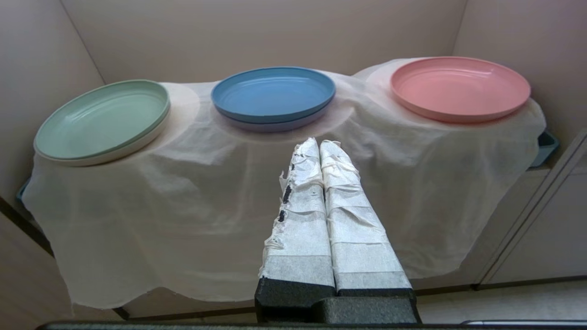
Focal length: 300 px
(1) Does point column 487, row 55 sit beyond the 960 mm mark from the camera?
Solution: No.
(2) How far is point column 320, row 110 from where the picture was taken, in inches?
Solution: 16.7 in.
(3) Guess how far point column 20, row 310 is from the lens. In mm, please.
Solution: 578 mm.
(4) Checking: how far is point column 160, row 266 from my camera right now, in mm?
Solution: 442 mm.
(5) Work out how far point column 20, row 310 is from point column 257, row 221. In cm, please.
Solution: 54.4 cm.
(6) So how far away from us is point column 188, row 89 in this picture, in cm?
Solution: 53.9 cm.
